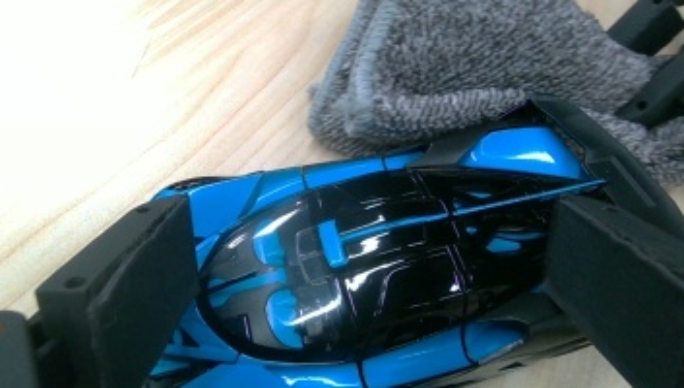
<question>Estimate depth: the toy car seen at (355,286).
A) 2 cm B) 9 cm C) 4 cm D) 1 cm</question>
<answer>B</answer>
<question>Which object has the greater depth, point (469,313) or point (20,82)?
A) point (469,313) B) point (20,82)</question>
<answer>B</answer>
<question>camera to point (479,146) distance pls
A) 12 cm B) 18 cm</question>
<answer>A</answer>
